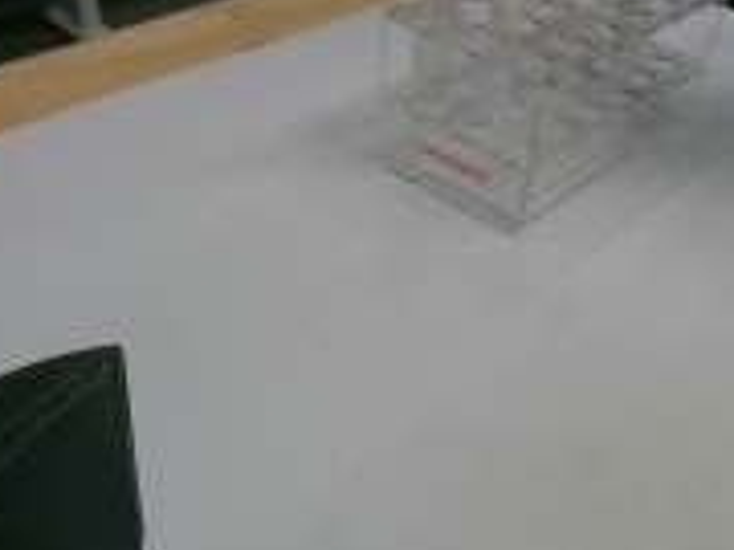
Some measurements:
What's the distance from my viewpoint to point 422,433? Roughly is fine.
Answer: It's roughly 11 inches from the lens.
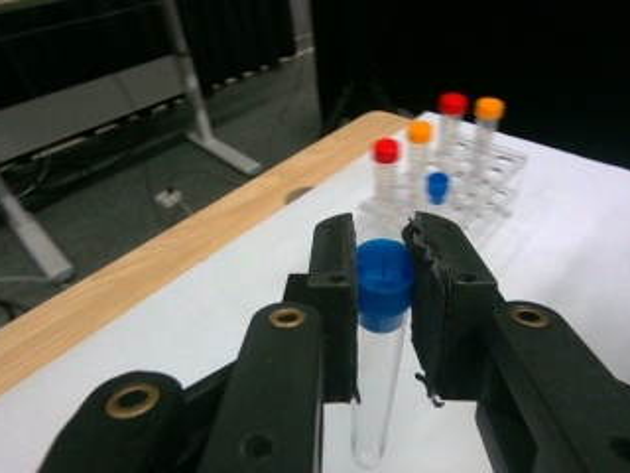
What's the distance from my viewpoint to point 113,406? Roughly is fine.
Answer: It's roughly 2 inches from the lens.
